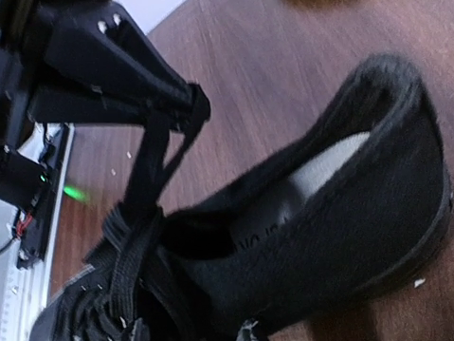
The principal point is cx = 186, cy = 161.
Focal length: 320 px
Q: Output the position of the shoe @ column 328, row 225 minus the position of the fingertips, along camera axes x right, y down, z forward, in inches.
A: 1.3, -1.5, -0.7
